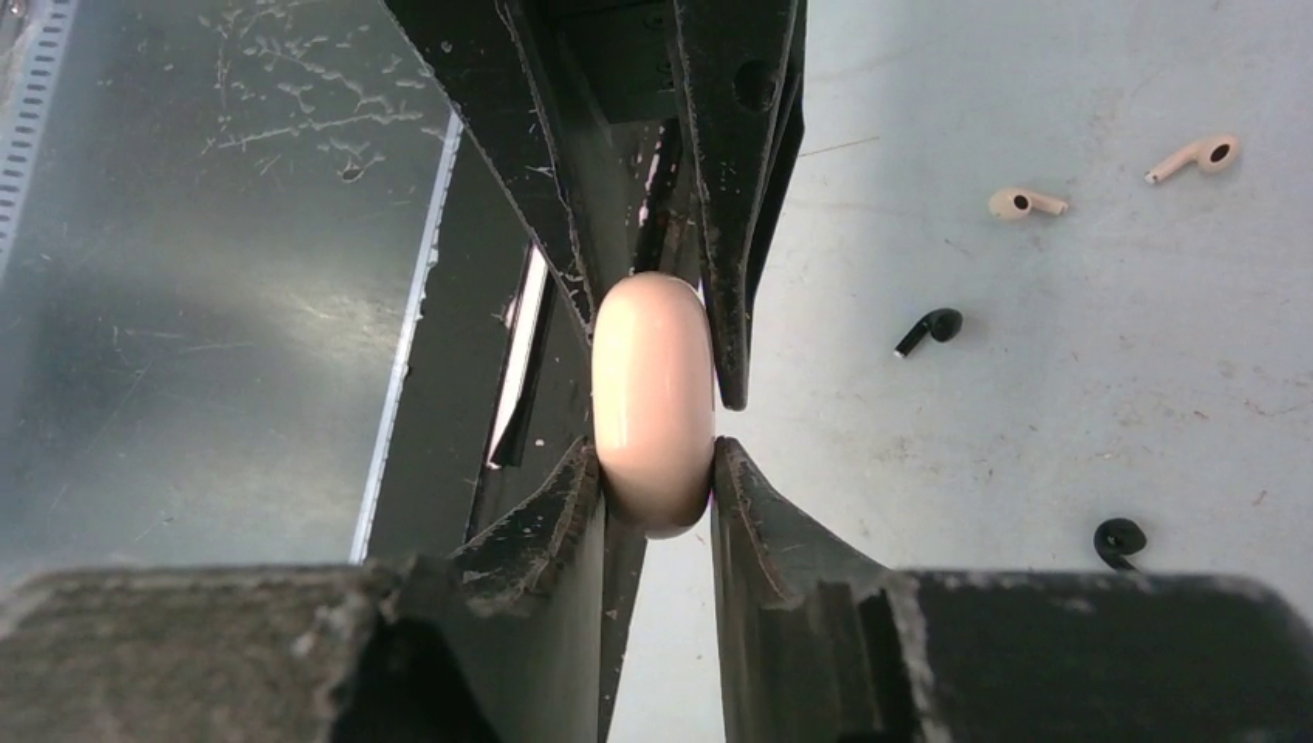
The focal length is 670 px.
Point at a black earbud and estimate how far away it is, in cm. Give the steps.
Location: (942, 324)
Edge pixels: (903, 339), (962, 317)
Apparent size = √((962 − 903)² + (339 − 317)²) = 63 px
True size ≈ 2.7 cm
Depth = focal length × true size / apparent size = 670 × 2.7 / 63 = 28.7 cm
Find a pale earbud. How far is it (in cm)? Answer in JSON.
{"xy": [1214, 150], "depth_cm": 26.9}
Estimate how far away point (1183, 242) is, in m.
0.279
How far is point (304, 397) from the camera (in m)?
0.384
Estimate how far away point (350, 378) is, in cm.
37.8
